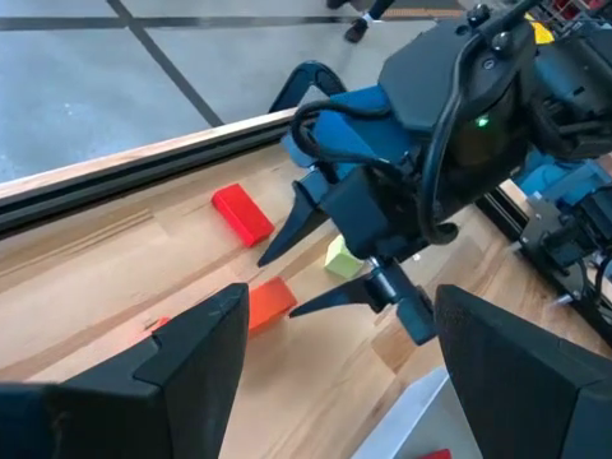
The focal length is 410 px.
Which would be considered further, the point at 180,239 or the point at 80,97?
the point at 80,97

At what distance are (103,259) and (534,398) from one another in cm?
31.7

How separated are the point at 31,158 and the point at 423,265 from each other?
4.268 ft

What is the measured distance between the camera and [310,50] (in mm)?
2684

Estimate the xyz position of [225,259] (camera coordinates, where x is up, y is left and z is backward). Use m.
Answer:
(-0.027, 0.073, -0.372)

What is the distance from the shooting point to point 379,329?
0.413 meters

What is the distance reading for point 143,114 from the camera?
1.637 meters

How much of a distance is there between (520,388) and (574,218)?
0.670m

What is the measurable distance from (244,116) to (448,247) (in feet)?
5.132

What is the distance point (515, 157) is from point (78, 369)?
0.302 meters

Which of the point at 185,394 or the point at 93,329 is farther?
the point at 93,329

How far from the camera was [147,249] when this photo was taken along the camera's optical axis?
341 millimetres

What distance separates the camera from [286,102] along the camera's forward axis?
2.003ft

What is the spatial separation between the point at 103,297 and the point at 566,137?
321 mm

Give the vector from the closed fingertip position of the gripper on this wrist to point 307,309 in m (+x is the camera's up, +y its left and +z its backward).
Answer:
(-0.044, 0.010, -0.226)

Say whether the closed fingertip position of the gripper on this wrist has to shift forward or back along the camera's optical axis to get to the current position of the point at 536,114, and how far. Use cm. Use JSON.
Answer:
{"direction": "forward", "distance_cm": 11.7}

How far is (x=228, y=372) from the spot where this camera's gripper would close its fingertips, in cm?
3.8

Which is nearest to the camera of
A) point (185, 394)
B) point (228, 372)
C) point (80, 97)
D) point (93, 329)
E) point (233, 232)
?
point (185, 394)

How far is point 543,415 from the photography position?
6.6 centimetres

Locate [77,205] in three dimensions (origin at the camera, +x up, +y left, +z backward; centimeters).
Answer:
(1.9, 18.2, -33.0)

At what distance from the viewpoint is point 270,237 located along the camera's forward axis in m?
0.413

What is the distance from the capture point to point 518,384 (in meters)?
0.072

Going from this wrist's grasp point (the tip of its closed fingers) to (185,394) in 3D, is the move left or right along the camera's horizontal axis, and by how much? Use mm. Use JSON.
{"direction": "left", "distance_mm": 30}

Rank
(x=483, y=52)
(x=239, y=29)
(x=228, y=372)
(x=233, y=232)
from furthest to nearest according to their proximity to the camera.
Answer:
(x=239, y=29) → (x=233, y=232) → (x=483, y=52) → (x=228, y=372)

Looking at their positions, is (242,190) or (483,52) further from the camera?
(242,190)

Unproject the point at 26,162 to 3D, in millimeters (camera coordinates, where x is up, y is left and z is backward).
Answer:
(207, 863, -1279)

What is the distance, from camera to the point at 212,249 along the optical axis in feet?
1.220
